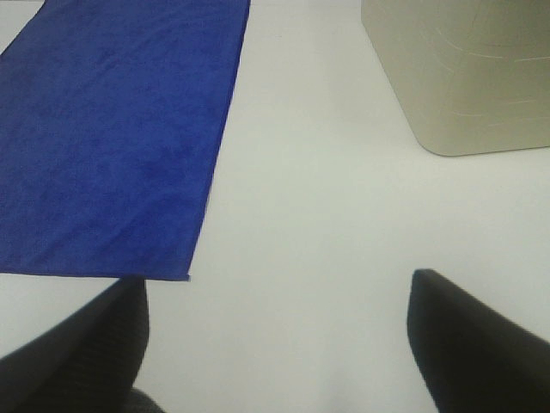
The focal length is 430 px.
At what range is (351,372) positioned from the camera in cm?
31.1

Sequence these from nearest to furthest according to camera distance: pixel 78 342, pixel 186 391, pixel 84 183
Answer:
1. pixel 78 342
2. pixel 186 391
3. pixel 84 183

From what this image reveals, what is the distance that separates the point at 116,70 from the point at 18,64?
0.124 m

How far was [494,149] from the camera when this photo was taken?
1.340 feet

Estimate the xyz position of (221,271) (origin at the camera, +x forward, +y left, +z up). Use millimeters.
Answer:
(368, 46, -68)

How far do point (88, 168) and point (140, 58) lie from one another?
0.571 feet

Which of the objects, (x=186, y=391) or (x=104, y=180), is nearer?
(x=186, y=391)

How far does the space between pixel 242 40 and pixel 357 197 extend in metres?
0.284

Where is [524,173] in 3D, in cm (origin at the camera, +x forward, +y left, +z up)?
(40.8, -23.4, 1.7)

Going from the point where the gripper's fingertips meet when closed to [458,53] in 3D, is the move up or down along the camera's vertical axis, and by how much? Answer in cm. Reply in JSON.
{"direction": "up", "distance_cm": 13.4}

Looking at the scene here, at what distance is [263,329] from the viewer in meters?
0.334

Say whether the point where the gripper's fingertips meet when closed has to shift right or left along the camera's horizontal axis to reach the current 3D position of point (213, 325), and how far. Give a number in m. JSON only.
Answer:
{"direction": "left", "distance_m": 0.049}

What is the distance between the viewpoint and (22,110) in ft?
1.597

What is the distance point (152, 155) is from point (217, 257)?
0.142m

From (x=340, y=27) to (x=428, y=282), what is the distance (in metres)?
0.515

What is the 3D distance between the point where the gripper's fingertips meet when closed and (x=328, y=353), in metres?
0.222

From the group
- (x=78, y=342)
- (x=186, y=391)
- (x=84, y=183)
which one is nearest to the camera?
(x=78, y=342)

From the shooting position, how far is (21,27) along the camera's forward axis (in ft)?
1.904

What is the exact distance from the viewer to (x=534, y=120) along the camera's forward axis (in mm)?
374

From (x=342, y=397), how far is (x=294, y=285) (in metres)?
0.091

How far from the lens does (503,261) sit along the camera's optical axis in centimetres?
35.5

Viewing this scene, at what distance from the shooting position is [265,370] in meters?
0.317

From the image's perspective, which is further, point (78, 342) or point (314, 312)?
point (314, 312)

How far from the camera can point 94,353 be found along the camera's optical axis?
0.288 ft

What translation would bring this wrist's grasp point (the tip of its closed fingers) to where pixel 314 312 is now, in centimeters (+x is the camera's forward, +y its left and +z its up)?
(21.9, -3.1, -6.4)

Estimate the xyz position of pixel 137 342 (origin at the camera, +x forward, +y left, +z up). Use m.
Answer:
(0.111, 0.035, -0.038)

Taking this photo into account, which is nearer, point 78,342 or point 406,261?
point 78,342
